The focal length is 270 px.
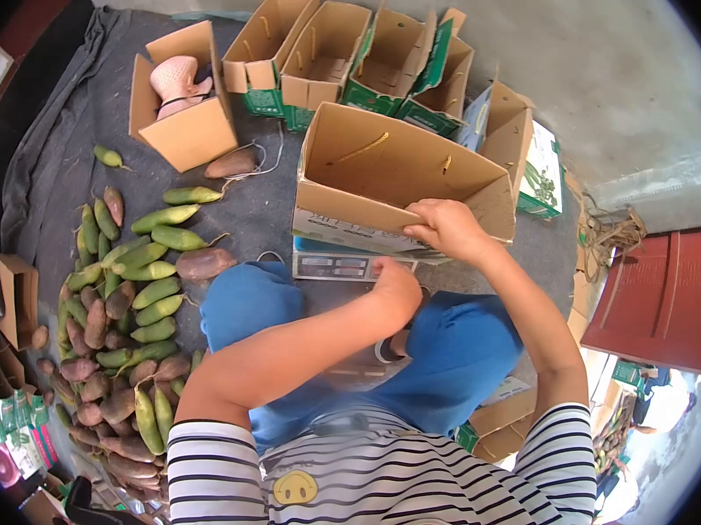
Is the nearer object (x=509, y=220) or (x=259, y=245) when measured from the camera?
(x=509, y=220)

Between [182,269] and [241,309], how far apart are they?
49.1 cm

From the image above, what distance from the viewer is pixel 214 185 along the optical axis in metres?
0.711

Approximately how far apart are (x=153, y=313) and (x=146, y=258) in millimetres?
162

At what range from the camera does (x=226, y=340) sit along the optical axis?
0.262 m

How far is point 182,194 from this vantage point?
63.8 centimetres

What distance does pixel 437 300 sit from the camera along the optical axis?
61.2cm

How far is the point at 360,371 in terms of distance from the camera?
2.444 feet

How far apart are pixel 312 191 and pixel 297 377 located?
8.81 inches

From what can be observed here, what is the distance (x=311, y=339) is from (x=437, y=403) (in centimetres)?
27.6

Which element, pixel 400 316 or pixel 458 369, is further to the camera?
pixel 458 369

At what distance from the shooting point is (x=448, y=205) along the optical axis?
32.4 centimetres

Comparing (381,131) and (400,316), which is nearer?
(400,316)

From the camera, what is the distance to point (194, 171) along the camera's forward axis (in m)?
0.692

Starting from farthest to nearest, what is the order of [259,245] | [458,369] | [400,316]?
[259,245]
[458,369]
[400,316]

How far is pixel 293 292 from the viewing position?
343 mm

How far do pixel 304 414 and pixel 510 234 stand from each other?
44.7cm

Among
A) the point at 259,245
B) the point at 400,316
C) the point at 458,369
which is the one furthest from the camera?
the point at 259,245

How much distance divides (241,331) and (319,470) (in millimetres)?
172

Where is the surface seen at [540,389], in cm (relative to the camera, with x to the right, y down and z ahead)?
(25.4, 17.1, 26.4)

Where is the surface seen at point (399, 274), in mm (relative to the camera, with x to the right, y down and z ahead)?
(61, 15, 333)

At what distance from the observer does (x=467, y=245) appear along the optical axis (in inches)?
12.31

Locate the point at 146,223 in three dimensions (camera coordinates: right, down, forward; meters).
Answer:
(-0.591, -0.110, 0.614)
